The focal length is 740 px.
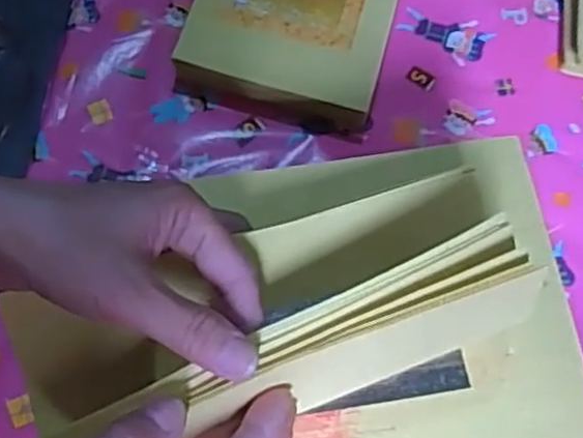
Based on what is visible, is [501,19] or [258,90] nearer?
[258,90]

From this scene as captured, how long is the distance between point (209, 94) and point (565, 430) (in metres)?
0.380

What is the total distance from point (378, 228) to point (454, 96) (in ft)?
1.058

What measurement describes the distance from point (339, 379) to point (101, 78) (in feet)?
1.252

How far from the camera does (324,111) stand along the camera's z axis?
0.606 m

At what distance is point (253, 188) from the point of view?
392mm

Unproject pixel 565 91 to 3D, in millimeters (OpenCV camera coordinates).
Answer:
(227, -107, 655)

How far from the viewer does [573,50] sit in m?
0.636

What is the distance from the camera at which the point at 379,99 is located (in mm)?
640

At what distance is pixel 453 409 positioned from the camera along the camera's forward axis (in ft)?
1.209

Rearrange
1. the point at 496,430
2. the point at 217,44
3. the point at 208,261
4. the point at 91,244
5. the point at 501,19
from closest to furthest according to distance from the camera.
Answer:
the point at 91,244 < the point at 208,261 < the point at 496,430 < the point at 217,44 < the point at 501,19

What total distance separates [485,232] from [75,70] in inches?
16.60

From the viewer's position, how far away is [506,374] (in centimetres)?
37.6

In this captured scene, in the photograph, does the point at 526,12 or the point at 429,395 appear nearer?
the point at 429,395

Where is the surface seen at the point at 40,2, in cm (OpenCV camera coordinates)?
(-54.6, -47.3, 155.5)

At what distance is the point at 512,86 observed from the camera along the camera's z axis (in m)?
0.651

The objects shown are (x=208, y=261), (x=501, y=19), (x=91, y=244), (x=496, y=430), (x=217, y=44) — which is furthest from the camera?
(x=501, y=19)

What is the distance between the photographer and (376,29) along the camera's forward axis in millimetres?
619

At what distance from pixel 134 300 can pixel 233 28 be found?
0.377 metres

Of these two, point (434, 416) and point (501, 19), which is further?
point (501, 19)

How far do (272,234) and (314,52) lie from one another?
0.999 feet

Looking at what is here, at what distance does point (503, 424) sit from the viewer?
1.204 ft

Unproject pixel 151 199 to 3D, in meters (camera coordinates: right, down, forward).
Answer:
(-0.057, -0.008, 0.298)
